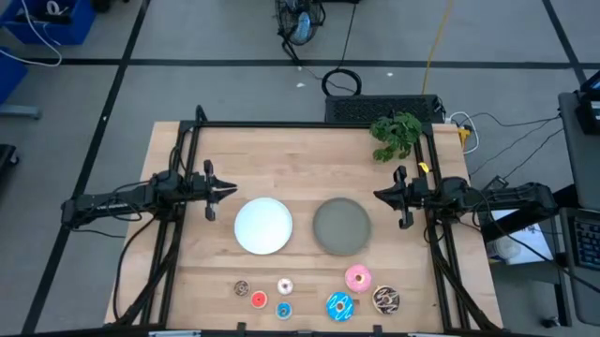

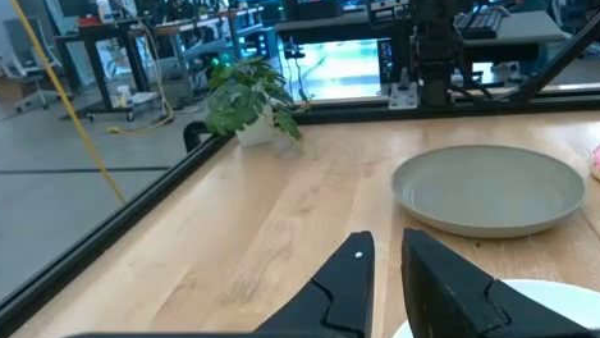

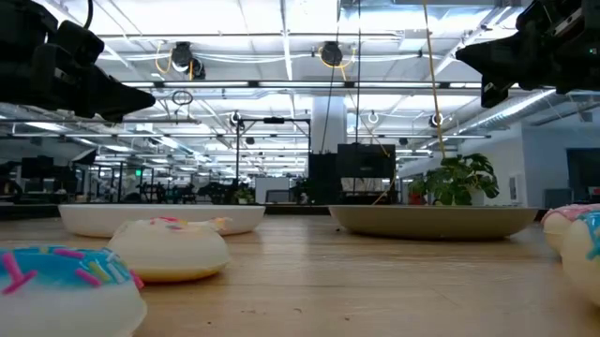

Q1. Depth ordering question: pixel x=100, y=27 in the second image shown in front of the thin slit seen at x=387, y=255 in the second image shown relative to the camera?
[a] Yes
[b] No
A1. b

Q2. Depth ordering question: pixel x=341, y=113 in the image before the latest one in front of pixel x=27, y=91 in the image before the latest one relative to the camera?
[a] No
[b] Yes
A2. b

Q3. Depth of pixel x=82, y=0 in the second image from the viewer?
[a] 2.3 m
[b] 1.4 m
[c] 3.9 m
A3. c

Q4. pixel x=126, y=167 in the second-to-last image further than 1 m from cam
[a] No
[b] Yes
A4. b

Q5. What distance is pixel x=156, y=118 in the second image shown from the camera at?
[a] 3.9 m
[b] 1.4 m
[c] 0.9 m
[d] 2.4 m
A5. a

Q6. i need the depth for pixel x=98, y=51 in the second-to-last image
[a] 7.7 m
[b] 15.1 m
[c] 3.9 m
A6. c

